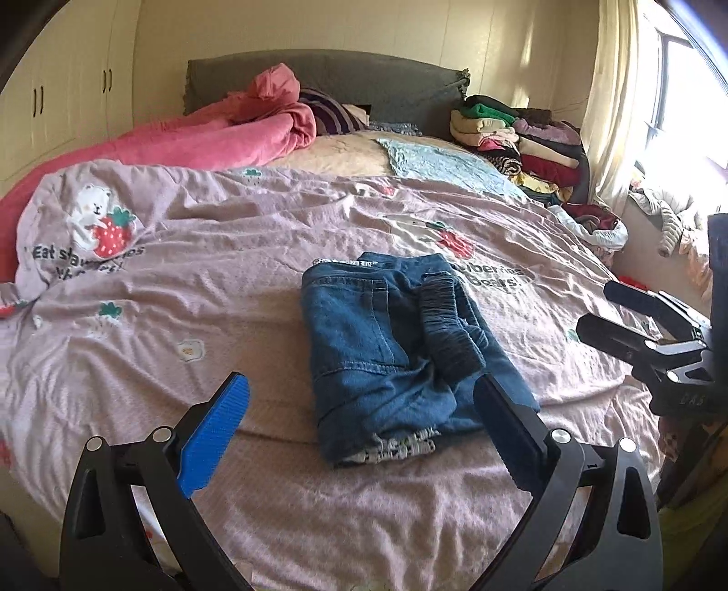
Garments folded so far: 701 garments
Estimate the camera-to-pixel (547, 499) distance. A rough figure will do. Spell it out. four centimetres
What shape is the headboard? The headboard is wide with a gently curved top.
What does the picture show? A robot gripper faces a bed with a blue denim garment lying on a strawberry-print cover, with a pile of folded fabrics near a bright window.
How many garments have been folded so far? So far, 701 garments have been folded.
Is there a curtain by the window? Yes, there is.
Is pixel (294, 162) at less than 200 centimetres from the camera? yes
